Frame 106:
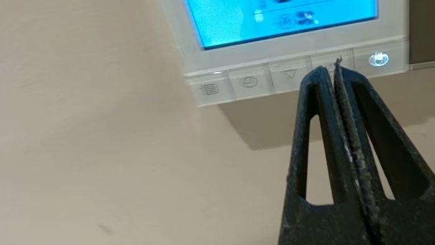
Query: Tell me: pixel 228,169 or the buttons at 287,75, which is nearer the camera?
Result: the buttons at 287,75
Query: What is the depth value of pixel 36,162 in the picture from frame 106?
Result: 21.6 cm
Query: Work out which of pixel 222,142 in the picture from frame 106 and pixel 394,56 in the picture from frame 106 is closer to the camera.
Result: pixel 394,56 in the picture from frame 106
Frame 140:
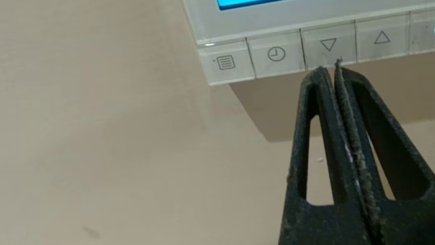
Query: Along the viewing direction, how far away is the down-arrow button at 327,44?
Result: 11.4 cm
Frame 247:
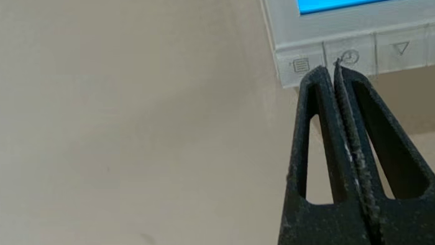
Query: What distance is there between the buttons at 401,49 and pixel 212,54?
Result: 6.5 cm
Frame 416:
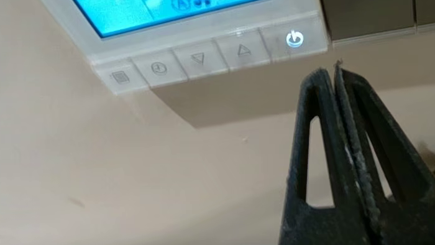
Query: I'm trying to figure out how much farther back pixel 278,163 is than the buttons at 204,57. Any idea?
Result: 6.9 cm
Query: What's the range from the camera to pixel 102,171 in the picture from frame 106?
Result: 21.7 cm
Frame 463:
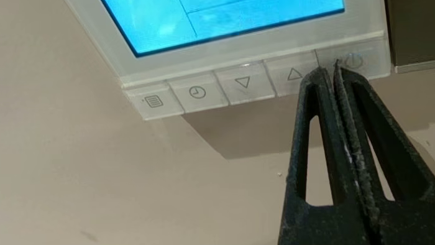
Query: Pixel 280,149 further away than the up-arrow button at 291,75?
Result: yes
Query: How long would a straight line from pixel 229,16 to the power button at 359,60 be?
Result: 3.9 cm
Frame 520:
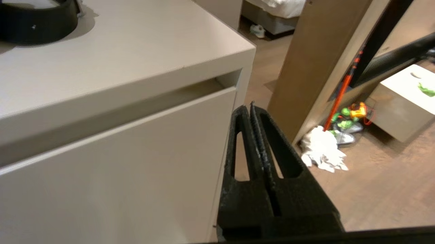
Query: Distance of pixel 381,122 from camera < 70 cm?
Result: no
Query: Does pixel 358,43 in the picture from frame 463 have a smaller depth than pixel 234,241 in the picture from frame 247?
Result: yes
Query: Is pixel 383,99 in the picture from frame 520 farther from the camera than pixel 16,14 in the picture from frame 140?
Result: yes
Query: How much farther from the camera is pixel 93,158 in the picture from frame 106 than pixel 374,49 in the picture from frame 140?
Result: 9.8 cm
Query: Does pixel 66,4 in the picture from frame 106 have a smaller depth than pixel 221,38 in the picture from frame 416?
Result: no
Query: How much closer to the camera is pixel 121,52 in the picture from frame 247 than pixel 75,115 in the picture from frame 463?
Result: 2.3 cm
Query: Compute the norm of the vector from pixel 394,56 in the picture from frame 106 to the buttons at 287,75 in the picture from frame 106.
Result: 4.0 cm
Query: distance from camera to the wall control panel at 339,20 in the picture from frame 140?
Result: 10.9 cm
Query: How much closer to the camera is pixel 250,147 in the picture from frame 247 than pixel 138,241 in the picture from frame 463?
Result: 6.6 cm
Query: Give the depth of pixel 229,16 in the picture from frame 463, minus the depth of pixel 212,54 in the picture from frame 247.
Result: -3.4 cm
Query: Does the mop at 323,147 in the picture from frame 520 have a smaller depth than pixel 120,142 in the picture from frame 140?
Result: no
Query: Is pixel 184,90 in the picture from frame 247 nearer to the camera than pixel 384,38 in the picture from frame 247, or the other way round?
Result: pixel 384,38 in the picture from frame 247
